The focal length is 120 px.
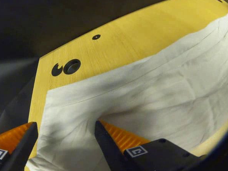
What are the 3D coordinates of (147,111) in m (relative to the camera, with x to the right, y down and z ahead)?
(0.054, 0.045, 0.178)

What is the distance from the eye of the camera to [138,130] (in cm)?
16.5

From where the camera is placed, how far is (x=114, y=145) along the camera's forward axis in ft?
0.330

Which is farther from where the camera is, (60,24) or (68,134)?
(60,24)

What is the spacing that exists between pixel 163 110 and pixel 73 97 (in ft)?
0.563

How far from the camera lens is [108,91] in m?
0.222

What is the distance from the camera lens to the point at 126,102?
0.198 metres

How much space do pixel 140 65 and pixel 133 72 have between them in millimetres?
21

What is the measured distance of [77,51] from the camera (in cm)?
33.1

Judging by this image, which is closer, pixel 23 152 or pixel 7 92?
pixel 23 152

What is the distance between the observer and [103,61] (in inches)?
10.99

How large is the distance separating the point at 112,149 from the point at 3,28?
0.380 meters

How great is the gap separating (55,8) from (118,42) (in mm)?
193

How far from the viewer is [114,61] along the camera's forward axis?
0.886ft

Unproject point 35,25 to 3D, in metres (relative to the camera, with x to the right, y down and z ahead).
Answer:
(-0.203, -0.189, 0.243)

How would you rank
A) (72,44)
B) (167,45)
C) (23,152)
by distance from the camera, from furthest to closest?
(72,44) > (167,45) > (23,152)

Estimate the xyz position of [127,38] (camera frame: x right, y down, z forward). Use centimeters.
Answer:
(4.3, -13.5, 30.2)

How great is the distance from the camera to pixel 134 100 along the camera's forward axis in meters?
0.194

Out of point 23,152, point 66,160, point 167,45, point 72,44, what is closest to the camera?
point 23,152

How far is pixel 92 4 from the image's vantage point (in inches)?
10.44

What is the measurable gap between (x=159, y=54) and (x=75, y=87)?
188mm

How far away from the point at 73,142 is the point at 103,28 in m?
0.369

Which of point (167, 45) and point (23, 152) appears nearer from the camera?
point (23, 152)
